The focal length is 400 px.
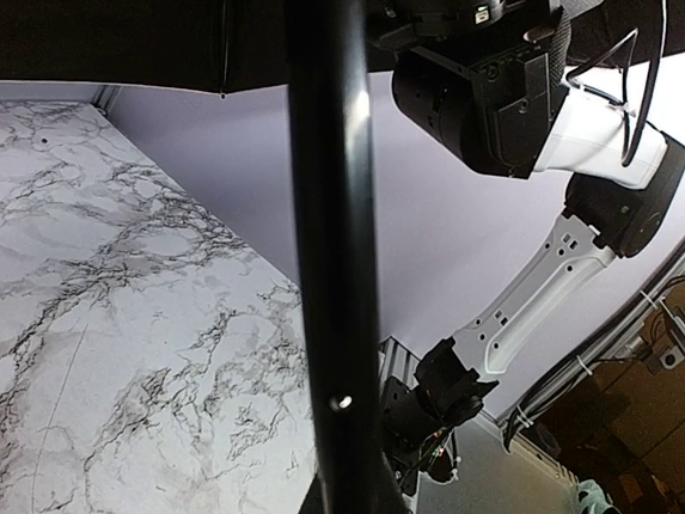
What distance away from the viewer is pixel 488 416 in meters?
0.681

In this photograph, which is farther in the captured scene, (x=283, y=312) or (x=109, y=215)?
(x=283, y=312)

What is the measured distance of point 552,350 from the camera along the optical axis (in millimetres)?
635

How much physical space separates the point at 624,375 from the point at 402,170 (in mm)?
2573

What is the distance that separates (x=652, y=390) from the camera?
7.088 feet

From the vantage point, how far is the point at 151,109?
2.187 ft

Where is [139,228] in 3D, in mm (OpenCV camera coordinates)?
(-258, -35, 467)

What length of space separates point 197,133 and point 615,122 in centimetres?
63.8

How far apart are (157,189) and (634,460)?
3.599 m

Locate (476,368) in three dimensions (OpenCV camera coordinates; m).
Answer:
(0.137, 0.115, 0.388)

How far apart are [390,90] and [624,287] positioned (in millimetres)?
515

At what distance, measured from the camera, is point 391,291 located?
2.211 ft

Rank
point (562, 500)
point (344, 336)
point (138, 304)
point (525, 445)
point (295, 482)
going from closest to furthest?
point (344, 336) → point (295, 482) → point (138, 304) → point (562, 500) → point (525, 445)

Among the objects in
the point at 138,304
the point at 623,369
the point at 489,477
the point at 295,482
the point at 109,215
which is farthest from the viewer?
the point at 623,369

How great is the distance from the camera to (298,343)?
509mm

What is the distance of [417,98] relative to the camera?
0.185 m

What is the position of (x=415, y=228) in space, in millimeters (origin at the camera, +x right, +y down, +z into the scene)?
(116, -45, 635)

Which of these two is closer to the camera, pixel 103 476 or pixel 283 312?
pixel 103 476

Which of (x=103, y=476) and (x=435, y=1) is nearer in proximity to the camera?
(x=435, y=1)

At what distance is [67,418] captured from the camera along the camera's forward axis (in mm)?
236

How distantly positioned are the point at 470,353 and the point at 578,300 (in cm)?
33.5

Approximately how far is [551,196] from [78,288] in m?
0.649

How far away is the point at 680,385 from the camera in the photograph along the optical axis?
2.098 metres
